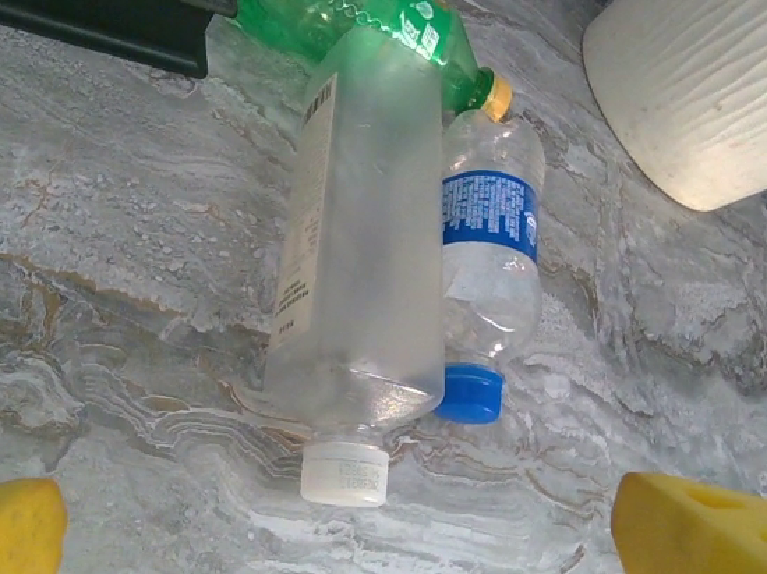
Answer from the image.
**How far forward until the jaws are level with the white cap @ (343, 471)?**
Around 7.0 centimeters forward.

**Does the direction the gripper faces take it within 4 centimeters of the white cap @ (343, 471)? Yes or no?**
no

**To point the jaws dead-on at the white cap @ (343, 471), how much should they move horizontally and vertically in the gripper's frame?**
The gripper should go 0.3 centimeters right and 5.7 centimeters down.

